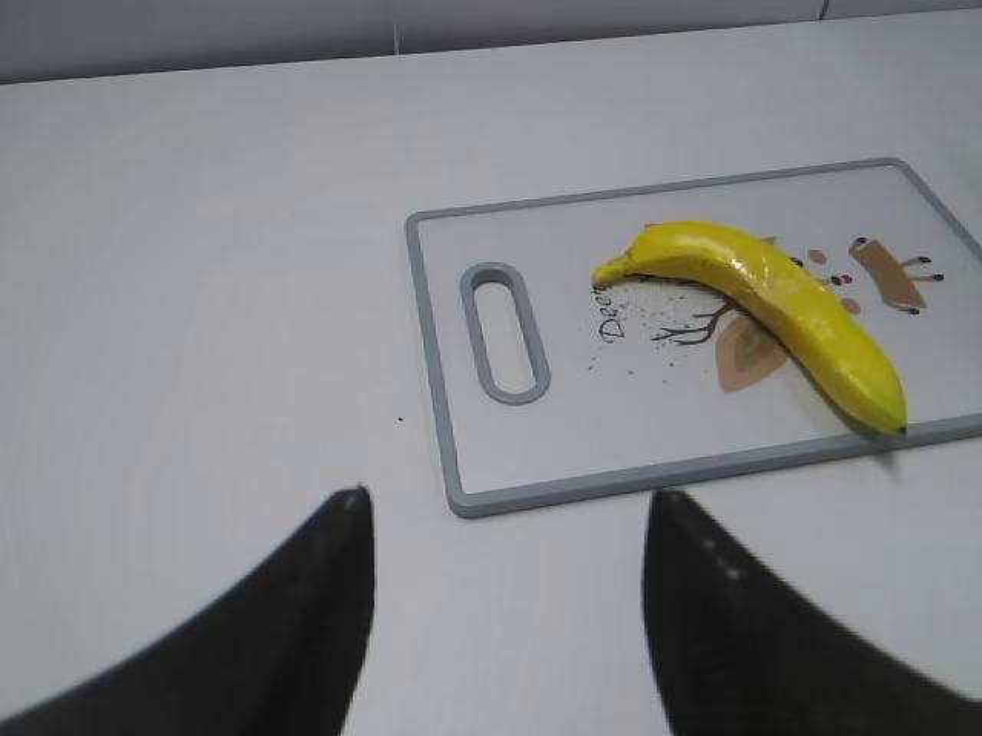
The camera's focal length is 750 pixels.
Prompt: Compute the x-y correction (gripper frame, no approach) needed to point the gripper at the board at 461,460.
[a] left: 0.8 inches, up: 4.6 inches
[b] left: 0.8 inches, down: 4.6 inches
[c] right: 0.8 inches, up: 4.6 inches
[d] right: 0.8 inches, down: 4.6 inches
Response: b

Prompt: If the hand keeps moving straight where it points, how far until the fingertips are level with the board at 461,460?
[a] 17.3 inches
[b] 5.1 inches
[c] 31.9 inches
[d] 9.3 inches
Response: d

